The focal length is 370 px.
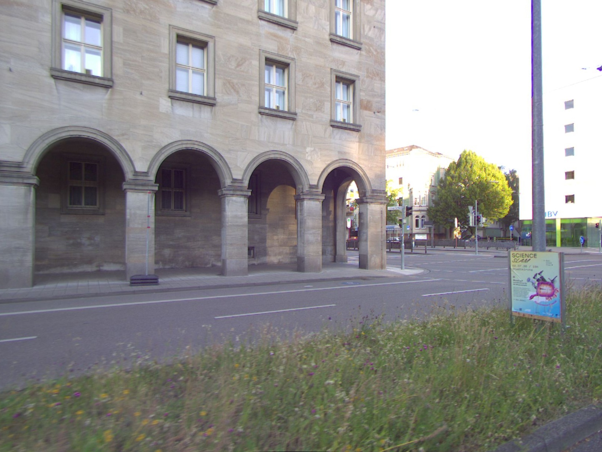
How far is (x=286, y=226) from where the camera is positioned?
1993 centimetres

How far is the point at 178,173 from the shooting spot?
1740cm

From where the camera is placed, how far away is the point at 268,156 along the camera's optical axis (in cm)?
1571

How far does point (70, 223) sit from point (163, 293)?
7.09 meters

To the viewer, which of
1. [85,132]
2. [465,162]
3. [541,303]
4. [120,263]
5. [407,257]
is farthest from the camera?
[465,162]

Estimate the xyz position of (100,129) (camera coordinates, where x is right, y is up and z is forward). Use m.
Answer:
(-6.77, 3.12, 12.45)

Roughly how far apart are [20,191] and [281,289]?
8520 millimetres

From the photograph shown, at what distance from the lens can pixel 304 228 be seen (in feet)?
54.2

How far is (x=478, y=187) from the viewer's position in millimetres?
60344

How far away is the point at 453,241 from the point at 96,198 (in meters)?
40.4

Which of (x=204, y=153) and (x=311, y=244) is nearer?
(x=204, y=153)

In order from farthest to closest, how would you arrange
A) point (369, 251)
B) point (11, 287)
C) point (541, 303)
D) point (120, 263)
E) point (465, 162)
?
point (465, 162) > point (369, 251) > point (120, 263) > point (11, 287) > point (541, 303)

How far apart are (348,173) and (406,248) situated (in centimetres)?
2204

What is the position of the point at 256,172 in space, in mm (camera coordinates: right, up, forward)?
(-2310, 2636, 19041)

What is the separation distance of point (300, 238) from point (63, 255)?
31.9 ft

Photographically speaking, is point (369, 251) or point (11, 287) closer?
point (11, 287)

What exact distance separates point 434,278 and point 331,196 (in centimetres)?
877

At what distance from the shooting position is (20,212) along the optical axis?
11.3 metres

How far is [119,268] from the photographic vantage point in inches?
620

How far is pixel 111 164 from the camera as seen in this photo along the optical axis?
51.4 ft

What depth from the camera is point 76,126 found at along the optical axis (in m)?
12.0

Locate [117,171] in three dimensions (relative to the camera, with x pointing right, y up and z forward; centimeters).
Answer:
(-787, 222, 1576)
